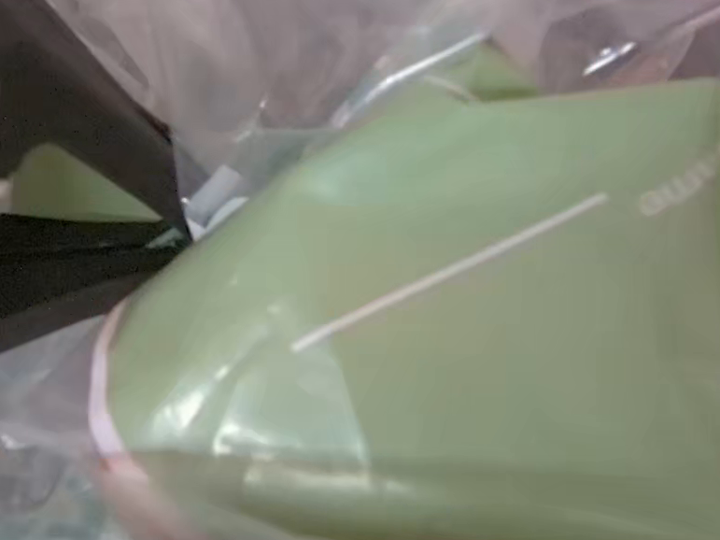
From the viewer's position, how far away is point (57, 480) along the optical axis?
0.147 m

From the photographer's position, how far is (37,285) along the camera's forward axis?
11.0 cm

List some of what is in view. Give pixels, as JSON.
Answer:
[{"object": "green label", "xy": [518, 346]}]

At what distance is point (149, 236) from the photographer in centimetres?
12.9

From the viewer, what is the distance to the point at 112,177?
0.102 m

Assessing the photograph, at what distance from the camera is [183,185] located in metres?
0.119
